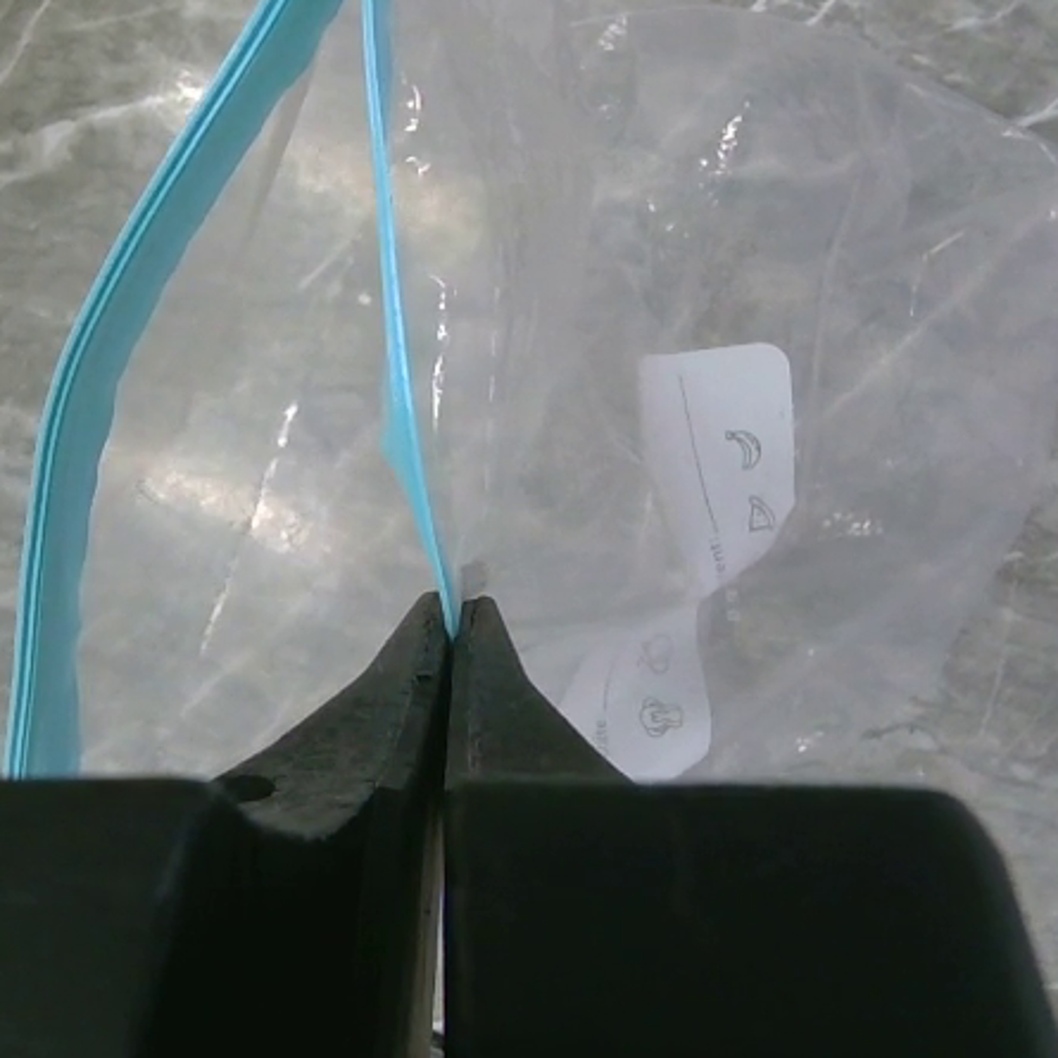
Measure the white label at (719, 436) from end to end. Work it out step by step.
True size ≈ 8.1 cm
Edge pixels: (711, 351), (733, 575)
Size in the image = √((733 - 711)² + (575 - 351)²) = 225 px
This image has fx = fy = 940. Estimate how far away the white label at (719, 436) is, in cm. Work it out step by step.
Depth = focal length · true size / size in the image = 940 · 8.1 / 225 = 33.8 cm
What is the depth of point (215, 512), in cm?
34.3
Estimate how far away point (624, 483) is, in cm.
34.1
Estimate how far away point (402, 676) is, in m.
0.107
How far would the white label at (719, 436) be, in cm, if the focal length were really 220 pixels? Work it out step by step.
Depth = focal length · true size / size in the image = 220 · 8.1 / 225 = 7.9 cm
